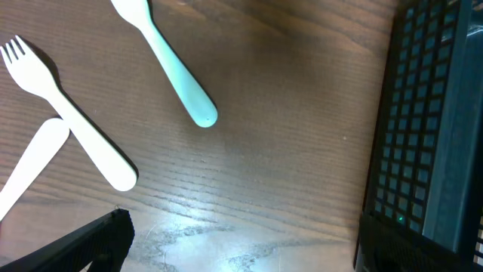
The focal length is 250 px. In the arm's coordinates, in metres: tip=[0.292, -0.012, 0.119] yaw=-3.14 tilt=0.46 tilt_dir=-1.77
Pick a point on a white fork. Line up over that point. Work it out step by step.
White fork: at (31, 74)
Where the gripper would land: (228, 171)
Offset right in the picture ≈ -0.166 m
Offset up in the picture ≈ 0.082 m
Picture right, in the arm's axes = (cos(yaw), sin(yaw)) = (cos(-3.14), sin(-3.14)) = (-1.000, -0.002)
Picture up, in the arm's axes = (-sin(yaw), cos(yaw)) = (0.002, -1.000)
Move = offset right × picture right + offset up × picture up = -0.166 × (-1.000, -0.002) + 0.082 × (0.002, -1.000) = (0.166, -0.082) m
Target = tip + move = (0.292, -0.012) + (0.166, -0.082) = (0.458, -0.094) m
Length of the move = √(0.166² + (-0.082)²) = 0.185 m
Already lined up (within 0.02 m)? 0.185 ≥ 0.02, so no
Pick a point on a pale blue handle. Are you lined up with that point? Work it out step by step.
Pale blue handle: at (197, 102)
Where the gripper would land: (228, 171)
Offset right in the picture ≈ -0.029 m
Offset up in the picture ≈ 0.062 m
Picture right, in the arm's axes = (cos(yaw), sin(yaw)) = (cos(-3.14), sin(-3.14)) = (-1.000, -0.002)
Picture up, in the arm's axes = (-sin(yaw), cos(yaw)) = (0.002, -1.000)
Move = offset right × picture right + offset up × picture up = -0.029 × (-1.000, -0.002) + 0.062 × (0.002, -1.000) = (0.029, -0.062) m
Target = tip + move = (0.292, -0.012) + (0.029, -0.062) = (0.321, -0.074) m
Length of the move = √(0.029² + (-0.062)²) = 0.068 m
Lined up (within 0.02 m)? 0.068 ≥ 0.02, so no
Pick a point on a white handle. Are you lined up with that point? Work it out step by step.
White handle: at (50, 136)
Where the gripper would land: (228, 171)
Offset right in the picture ≈ -0.154 m
Offset up in the picture ≈ 0.030 m
Picture right, in the arm's axes = (cos(yaw), sin(yaw)) = (cos(-3.14), sin(-3.14)) = (-1.000, -0.002)
Picture up, in the arm's axes = (-sin(yaw), cos(yaw)) = (0.002, -1.000)
Move = offset right × picture right + offset up × picture up = -0.154 × (-1.000, -0.002) + 0.030 × (0.002, -1.000) = (0.154, -0.030) m
Target = tip + move = (0.292, -0.012) + (0.154, -0.030) = (0.446, -0.042) m
Length of the move = √(0.154² + (-0.030)²) = 0.157 m
Lined up (within 0.02 m)? 0.157 ≥ 0.02, so no
